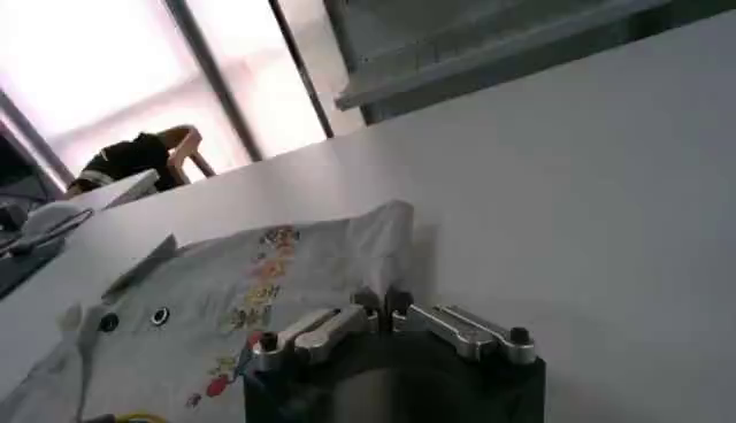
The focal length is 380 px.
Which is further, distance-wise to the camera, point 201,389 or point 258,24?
point 258,24

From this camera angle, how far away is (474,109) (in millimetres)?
451

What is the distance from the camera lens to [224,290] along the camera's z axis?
30.7 cm

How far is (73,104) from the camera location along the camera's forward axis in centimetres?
197.8

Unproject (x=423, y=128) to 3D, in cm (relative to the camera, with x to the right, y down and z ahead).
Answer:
(6.2, -10.9, 46.1)

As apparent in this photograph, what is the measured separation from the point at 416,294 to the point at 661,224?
13.9 cm

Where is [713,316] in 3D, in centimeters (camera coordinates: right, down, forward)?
(14.0, 4.0, 15.5)

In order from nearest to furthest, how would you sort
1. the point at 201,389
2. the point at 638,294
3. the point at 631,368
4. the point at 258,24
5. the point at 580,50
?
the point at 631,368 < the point at 638,294 < the point at 201,389 < the point at 580,50 < the point at 258,24

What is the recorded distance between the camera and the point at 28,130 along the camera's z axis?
2124mm

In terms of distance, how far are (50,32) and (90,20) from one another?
247 millimetres

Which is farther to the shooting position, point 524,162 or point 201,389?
point 524,162

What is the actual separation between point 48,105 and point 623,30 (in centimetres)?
264.7

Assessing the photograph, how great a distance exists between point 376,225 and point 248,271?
117 millimetres

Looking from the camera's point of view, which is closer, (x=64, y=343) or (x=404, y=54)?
(x=64, y=343)

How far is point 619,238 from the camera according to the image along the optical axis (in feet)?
0.682

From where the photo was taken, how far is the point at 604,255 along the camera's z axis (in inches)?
7.94

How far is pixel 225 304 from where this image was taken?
291 mm

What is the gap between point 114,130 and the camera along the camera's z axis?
202.6 centimetres

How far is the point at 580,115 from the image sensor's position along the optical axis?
0.343 meters

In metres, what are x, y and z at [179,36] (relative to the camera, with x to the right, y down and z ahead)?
(-0.861, -0.815, 1.686)

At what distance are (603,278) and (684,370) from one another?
0.055 meters

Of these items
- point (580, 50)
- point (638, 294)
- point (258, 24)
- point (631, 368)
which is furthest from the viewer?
point (258, 24)

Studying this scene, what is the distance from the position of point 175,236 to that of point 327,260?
0.883 feet
